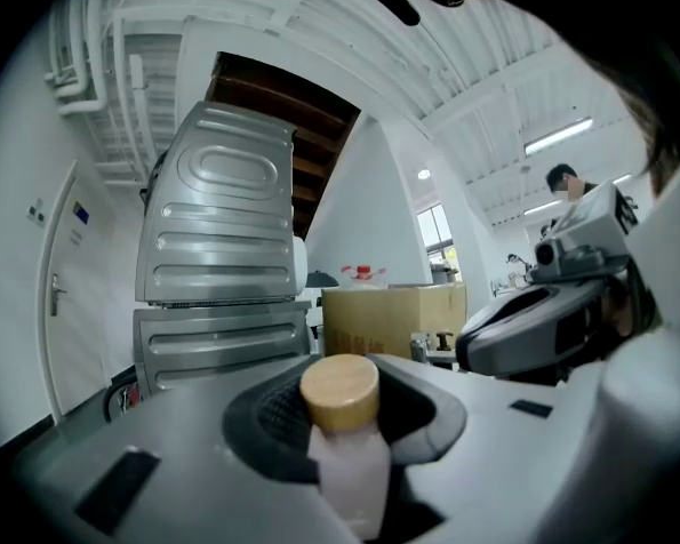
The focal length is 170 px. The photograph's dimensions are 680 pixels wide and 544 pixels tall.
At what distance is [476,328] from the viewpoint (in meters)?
0.083

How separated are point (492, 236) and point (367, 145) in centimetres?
568.1

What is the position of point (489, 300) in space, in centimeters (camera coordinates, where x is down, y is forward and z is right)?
(25.9, 125.8, 136.0)

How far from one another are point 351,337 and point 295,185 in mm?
1586

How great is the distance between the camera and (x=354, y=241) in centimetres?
150.1

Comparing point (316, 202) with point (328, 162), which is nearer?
point (328, 162)

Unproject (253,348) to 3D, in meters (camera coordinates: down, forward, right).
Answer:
(0.212, 0.430, -0.242)

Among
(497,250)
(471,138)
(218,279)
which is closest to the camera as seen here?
(218,279)

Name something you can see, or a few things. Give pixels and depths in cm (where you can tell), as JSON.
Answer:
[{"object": "bottle", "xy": [348, 458]}, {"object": "box", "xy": [392, 314], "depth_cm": 54.1}, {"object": "ribbed appliance", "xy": [220, 254], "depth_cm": 42.8}]

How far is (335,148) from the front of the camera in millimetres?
1453

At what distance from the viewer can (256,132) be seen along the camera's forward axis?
55.4 cm

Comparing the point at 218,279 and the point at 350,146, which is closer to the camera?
the point at 218,279

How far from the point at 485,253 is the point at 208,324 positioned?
2097mm

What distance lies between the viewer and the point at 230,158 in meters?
0.480

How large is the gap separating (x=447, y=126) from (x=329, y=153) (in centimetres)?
132.2

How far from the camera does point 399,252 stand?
1138 mm

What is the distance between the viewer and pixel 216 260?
0.420m

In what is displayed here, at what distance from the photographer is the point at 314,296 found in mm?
1219
